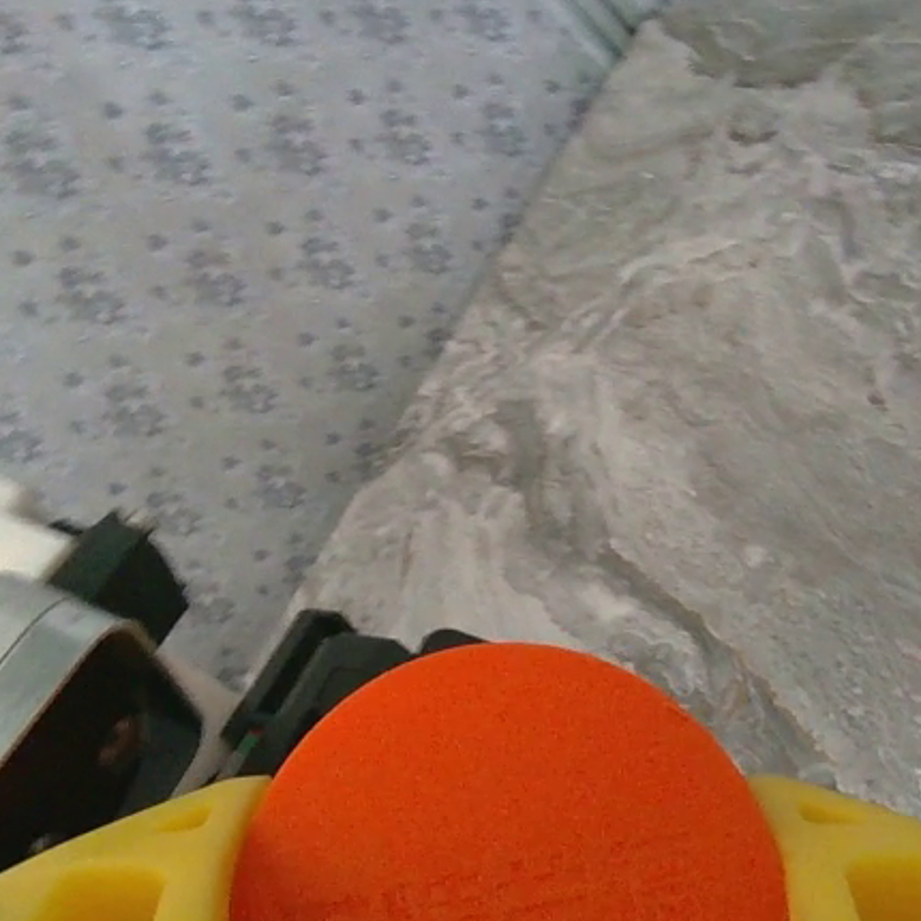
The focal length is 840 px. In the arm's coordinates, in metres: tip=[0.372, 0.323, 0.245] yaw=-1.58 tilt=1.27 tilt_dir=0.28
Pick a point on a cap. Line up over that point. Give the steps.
Cap: at (510, 851)
Spot straight below the gripper: (502, 825)
Error right in the picture ≈ 0.016 m
Error up in the picture ≈ -0.011 m
Picture right, in the arm's axes = (cos(yaw), sin(yaw)) = (cos(-1.58), sin(-1.58)) = (-0.009, -1.000)
Picture up, in the arm's axes = (-sin(yaw), cos(yaw)) = (1.000, -0.009)
Move = error right × picture right + error up × picture up = 0.016 × (-0.009, -1.000) + (-0.011) × (1.000, -0.009) = (-0.011, -0.016) m
New position = tip + move = (0.372, 0.323) + (-0.011, -0.016) = (0.361, 0.307) m
Distance to move = √((-0.011)² + (-0.016)²) = 0.019 m
Lined up to begin with (within 0.02 m)? 0.019 < 0.02, so yes
